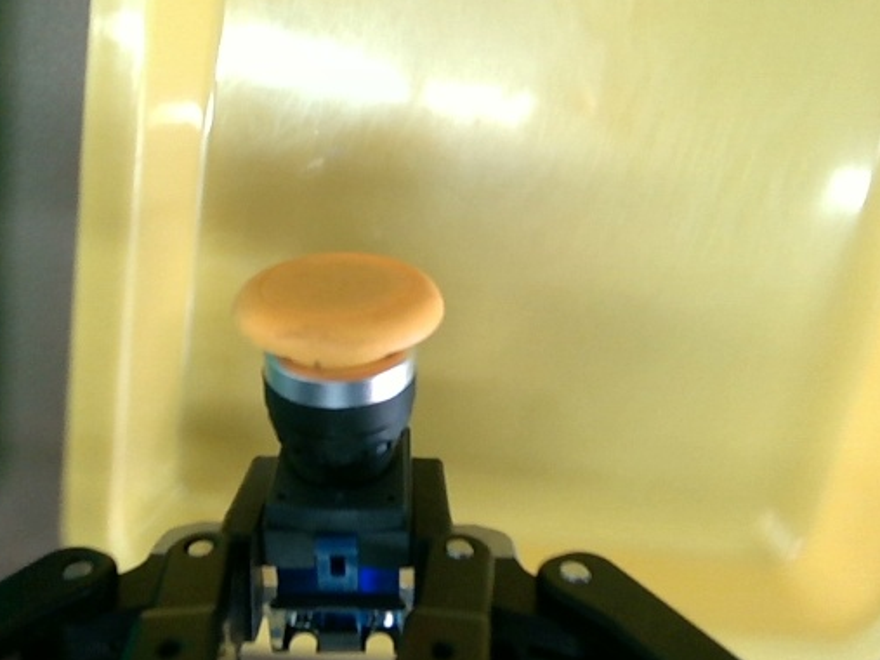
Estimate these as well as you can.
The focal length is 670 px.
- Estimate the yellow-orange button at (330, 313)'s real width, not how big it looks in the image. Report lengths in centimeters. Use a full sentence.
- A gripper closing on the yellow-orange button at (330, 313) needs an opening of about 3.7cm.
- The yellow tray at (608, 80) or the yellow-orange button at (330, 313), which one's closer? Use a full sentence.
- Between the yellow-orange button at (330, 313) and the yellow tray at (608, 80), the one more in the foreground is the yellow-orange button.
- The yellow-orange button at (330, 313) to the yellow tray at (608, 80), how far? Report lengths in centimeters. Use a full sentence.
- The estimated distance from the yellow tray at (608, 80) to the yellow-orange button at (330, 313) is 12.1cm.
